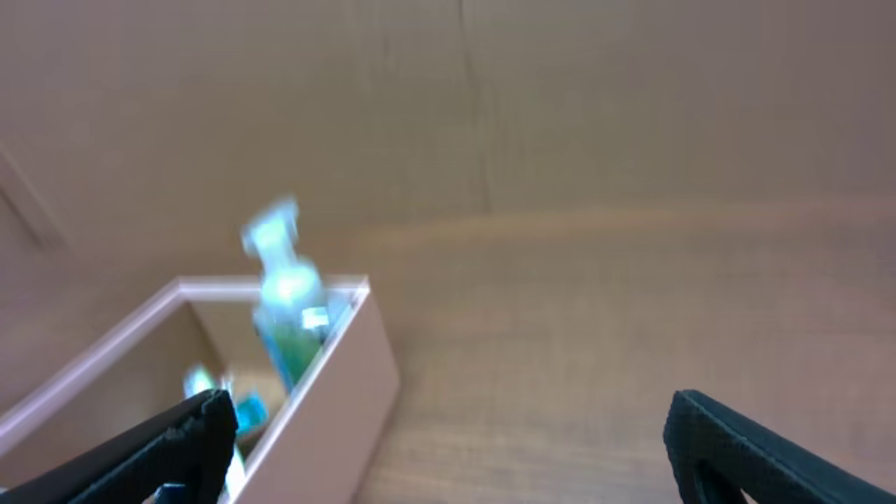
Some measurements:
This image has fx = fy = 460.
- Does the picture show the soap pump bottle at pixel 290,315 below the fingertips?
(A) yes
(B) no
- B
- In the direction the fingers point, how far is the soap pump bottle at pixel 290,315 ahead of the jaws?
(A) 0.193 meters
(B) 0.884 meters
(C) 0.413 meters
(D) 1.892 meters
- A
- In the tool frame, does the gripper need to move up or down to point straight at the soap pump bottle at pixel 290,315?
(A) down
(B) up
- A
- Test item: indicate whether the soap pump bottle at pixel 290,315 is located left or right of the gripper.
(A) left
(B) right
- A
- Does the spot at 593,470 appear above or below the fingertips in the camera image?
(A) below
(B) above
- A
